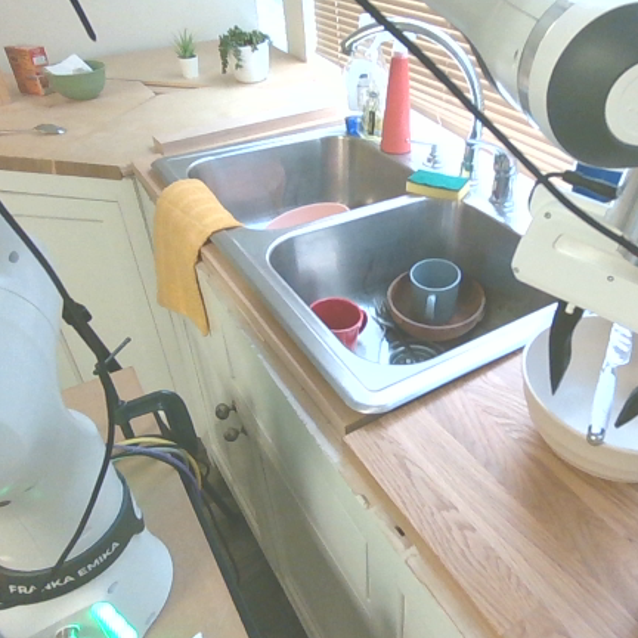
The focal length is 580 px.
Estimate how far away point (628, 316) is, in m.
0.438
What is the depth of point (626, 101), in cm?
29.6
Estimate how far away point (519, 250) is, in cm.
46.8
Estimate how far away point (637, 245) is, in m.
0.404
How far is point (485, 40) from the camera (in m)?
0.391
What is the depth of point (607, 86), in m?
0.292
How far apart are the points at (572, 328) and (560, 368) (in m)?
0.043
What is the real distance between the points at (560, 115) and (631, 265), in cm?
15.8
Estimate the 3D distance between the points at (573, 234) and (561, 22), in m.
0.170
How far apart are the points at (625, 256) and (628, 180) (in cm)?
5.9
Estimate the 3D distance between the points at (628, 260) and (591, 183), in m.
0.062
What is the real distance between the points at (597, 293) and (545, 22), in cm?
20.5
